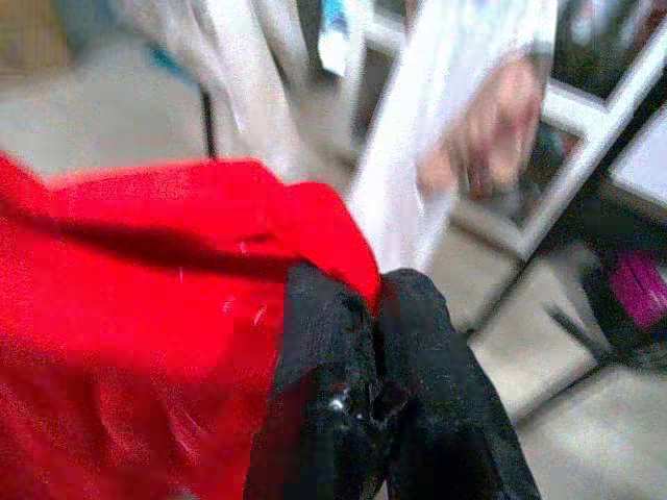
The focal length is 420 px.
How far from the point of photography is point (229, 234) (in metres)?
0.10

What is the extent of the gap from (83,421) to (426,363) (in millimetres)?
127

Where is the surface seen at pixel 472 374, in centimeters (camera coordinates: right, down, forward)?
(2.2, 2.0, 6.3)

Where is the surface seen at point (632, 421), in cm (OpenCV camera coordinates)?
(64.6, 38.0, 88.2)

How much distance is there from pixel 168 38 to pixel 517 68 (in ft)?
1.67

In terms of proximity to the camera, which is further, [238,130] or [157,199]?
[238,130]

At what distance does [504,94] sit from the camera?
364 millimetres

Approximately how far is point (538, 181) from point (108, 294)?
3.409 ft

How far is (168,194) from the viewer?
0.10 meters

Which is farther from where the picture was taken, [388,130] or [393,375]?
[388,130]

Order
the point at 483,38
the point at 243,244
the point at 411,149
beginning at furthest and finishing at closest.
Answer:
the point at 411,149
the point at 483,38
the point at 243,244

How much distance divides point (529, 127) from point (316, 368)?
1.267 feet

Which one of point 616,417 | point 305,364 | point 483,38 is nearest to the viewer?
point 305,364

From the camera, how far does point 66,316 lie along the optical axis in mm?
112

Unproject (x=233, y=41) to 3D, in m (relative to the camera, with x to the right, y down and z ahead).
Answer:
(-0.130, -0.271, 0.552)

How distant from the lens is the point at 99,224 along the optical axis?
10.8cm

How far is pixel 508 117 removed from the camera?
0.37m

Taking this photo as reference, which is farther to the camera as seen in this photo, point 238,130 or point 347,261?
point 238,130

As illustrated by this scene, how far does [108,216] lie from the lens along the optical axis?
0.11 meters

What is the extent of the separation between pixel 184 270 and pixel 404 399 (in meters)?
0.07

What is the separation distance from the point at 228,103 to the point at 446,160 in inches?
14.16

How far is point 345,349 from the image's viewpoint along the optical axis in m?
0.06

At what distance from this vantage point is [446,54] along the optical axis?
483mm
